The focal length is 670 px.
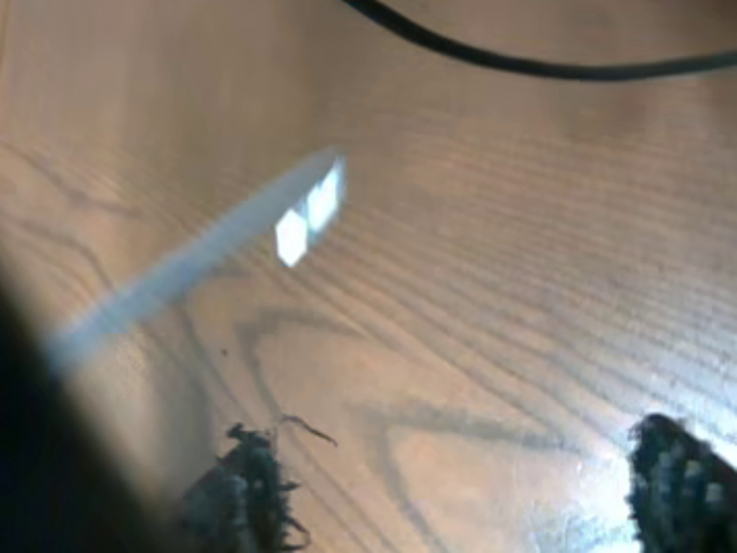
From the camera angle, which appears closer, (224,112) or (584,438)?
(584,438)

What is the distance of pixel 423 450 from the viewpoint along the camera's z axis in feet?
0.919

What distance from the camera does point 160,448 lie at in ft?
1.501

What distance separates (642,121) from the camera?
20.8 cm

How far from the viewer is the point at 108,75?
21.64 inches

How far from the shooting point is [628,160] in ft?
0.694

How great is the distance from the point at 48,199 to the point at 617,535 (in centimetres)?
65.4

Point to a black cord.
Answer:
(510, 61)

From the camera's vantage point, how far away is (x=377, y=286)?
0.996 feet

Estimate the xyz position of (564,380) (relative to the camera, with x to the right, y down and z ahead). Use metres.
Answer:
(0.068, 0.036, 0.230)

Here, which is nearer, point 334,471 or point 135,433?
point 334,471

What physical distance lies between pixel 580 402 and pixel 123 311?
376mm

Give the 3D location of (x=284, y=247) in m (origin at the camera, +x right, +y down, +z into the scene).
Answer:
(-0.043, -0.016, 0.359)

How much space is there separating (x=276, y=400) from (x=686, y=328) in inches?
8.77

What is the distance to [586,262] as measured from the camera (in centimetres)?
22.3

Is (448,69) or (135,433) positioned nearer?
(448,69)

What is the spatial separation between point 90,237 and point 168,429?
196mm

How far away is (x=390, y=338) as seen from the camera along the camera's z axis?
29.7cm
